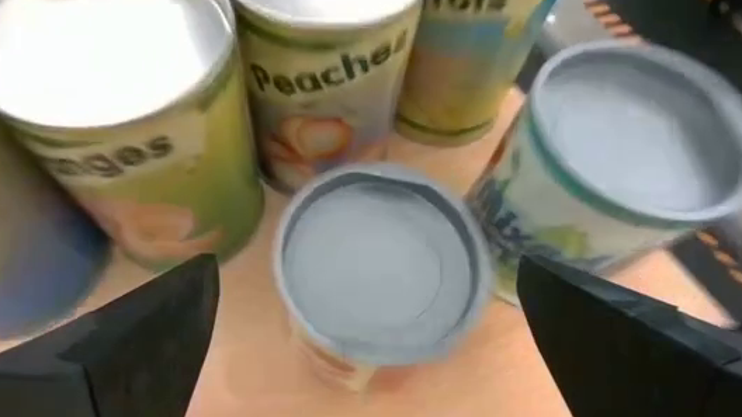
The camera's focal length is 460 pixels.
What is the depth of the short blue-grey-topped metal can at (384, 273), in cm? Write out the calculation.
True size: about 6.3 cm
Endpoints: (341, 167), (420, 362)
Size in the image = sqrt((420 - 341)^2 + (362 - 167)^2) = 210 px
Distance = focal length * true size / size in the image = 460 * 6.3 / 210 = 13.8 cm
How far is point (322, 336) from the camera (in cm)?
12.4
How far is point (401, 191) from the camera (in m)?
0.15
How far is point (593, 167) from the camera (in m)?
0.12
